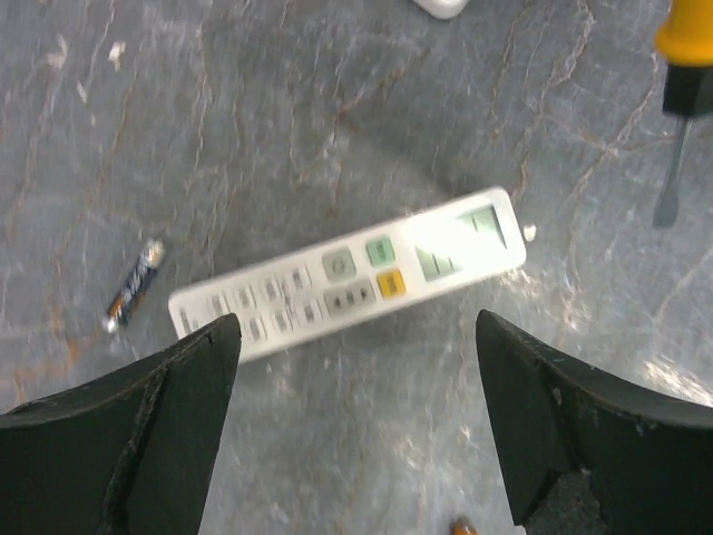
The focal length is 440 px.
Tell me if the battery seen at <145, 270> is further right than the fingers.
No.
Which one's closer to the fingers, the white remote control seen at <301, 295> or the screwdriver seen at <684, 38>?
white remote control
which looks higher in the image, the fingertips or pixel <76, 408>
The fingertips.
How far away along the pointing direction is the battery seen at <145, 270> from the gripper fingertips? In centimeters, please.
3.8
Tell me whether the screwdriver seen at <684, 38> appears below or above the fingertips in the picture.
Above.
